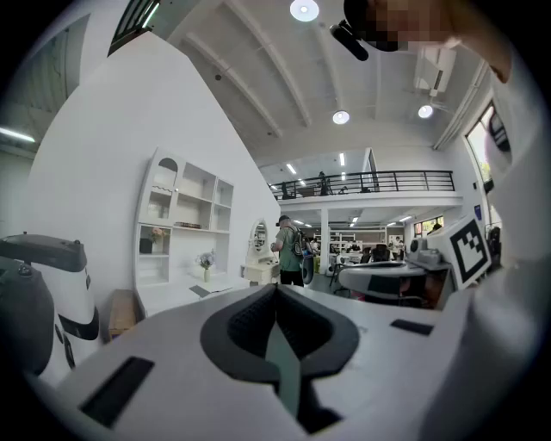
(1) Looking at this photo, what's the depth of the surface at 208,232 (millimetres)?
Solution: Approximately 1588 mm
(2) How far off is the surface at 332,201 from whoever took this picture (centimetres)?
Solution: Approximately 455.2 cm
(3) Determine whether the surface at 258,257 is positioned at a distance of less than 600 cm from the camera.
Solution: Yes
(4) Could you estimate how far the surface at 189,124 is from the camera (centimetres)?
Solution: Approximately 124.8 cm
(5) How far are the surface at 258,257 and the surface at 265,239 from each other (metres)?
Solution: Approximately 0.490 m
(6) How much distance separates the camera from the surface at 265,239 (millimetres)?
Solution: Approximately 2786 mm
